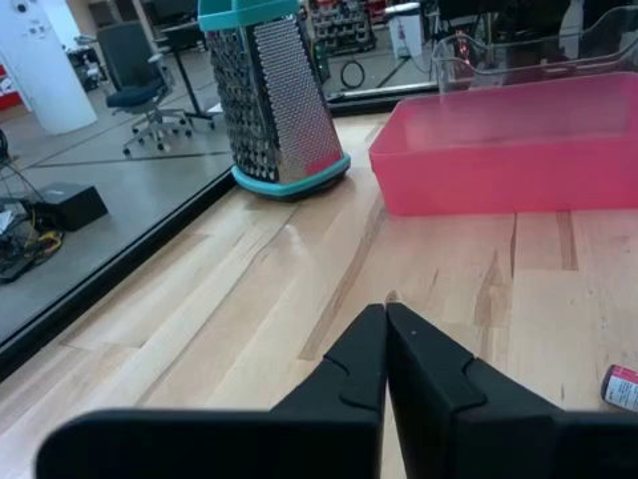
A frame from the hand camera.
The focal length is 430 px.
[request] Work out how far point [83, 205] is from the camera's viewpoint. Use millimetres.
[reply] 3151 millimetres
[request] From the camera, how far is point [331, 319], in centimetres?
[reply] 31.3 centimetres
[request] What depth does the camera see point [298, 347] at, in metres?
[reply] 0.297 metres
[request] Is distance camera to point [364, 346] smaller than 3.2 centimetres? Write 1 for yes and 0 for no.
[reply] 0
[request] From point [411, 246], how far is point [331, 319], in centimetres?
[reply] 10.4 centimetres
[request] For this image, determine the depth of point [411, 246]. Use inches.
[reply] 14.5 inches
